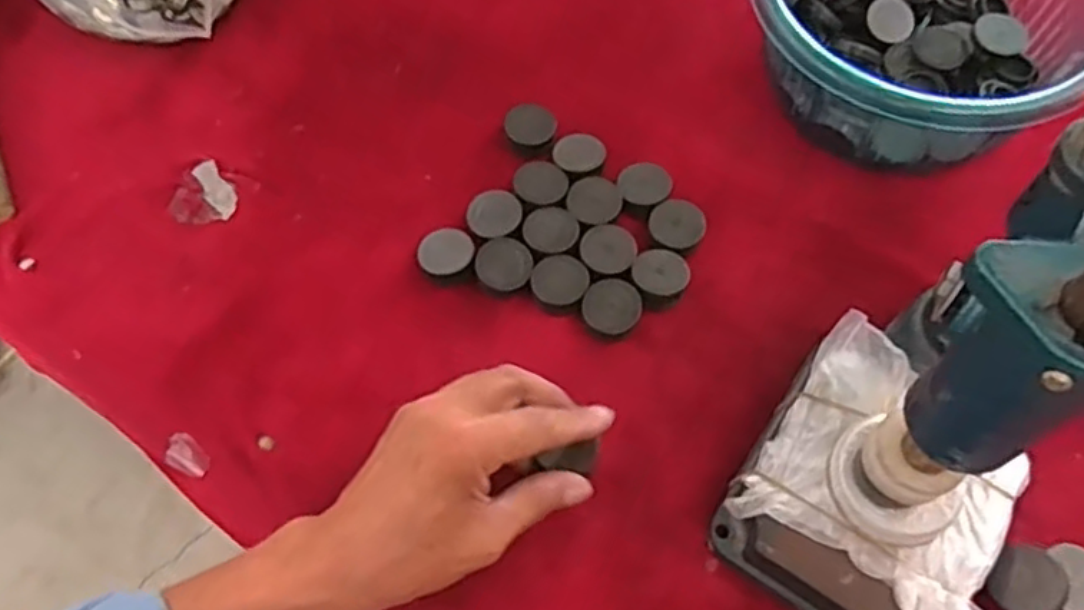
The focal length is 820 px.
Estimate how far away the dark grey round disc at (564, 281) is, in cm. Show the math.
Opposite edges: (529, 281), (591, 281)
Actual size ≈ 3.6 cm
Size in pixels = 591 - 529 = 62 px
Depth = focal length × actual size / size in pixels = 820 × 3.6 / 62 = 47.6 cm
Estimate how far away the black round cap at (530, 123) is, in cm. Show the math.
Opposite edges: (502, 126), (557, 126)
Actual size ≈ 3.5 cm
Size in pixels = 557 - 502 = 55 px
Depth = focal length × actual size / size in pixels = 820 × 3.5 / 55 = 52.2 cm
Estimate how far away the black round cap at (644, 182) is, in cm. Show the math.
Opposite edges: (616, 184), (673, 184)
Actual size ≈ 3.5 cm
Size in pixels = 673 - 616 = 57 px
Depth = focal length × actual size / size in pixels = 820 × 3.5 / 57 = 50.4 cm
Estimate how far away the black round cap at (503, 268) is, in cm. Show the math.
Opposite edges: (473, 264), (534, 264)
Actual size ≈ 3.6 cm
Size in pixels = 534 - 473 = 61 px
Depth = focal length × actual size / size in pixels = 820 × 3.6 / 61 = 48.4 cm
